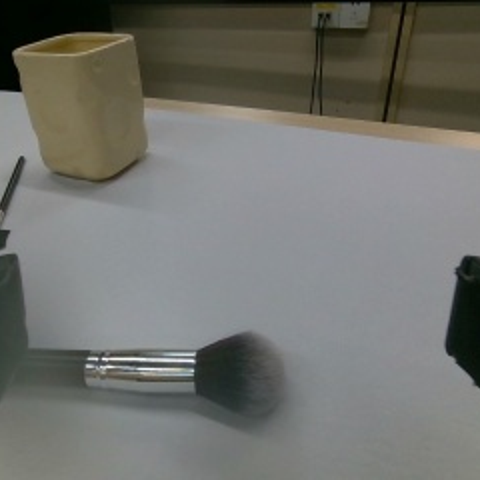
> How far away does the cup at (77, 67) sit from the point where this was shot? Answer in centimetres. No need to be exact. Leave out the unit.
32
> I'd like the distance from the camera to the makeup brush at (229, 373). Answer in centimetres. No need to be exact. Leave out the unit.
18
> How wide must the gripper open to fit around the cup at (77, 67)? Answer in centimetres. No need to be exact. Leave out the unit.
10
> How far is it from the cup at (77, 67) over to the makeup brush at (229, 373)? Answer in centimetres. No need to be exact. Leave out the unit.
25
